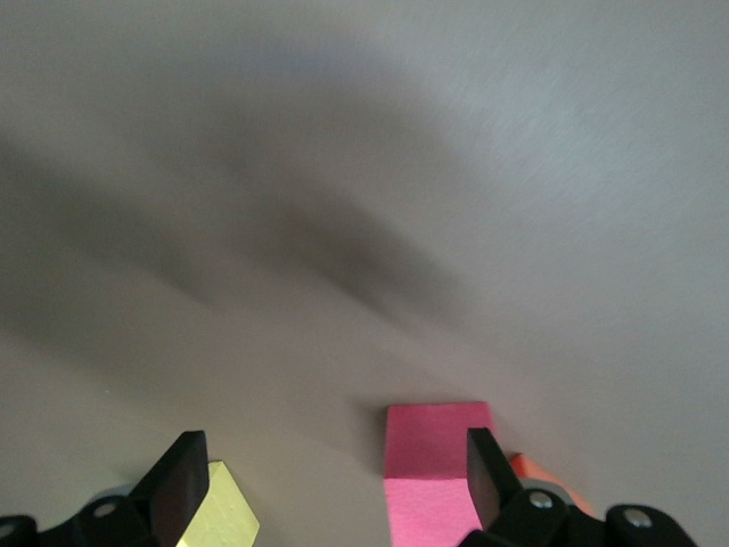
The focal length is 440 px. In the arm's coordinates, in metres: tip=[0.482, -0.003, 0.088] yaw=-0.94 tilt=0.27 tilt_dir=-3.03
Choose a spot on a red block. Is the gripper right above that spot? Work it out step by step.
Red block: pixel (432, 474)
Going straight down, the gripper lands at: (368, 322)
Gap right in the picture ~ 0.038 m
Gap up in the picture ~ -0.057 m
Picture right, in the arm's axes = (cos(yaw), sin(yaw)) = (cos(-0.94), sin(-0.94)) = (0.590, -0.808)
Picture up, in the arm's axes = (-sin(yaw), cos(yaw)) = (0.808, 0.590)
Move = gap right * picture right + gap up * picture up = 0.038 * (0.590, -0.808) + (-0.057) * (0.808, 0.590) = (-0.024, -0.064) m
Goal = tip + move = (0.482, -0.003) + (-0.024, -0.064) = (0.458, -0.067) m
Distance to move = sqrt((-0.024)**2 + (-0.064)**2) = 0.068 m
Lined up (within 0.02 m)? 0.068 >= 0.02, so no
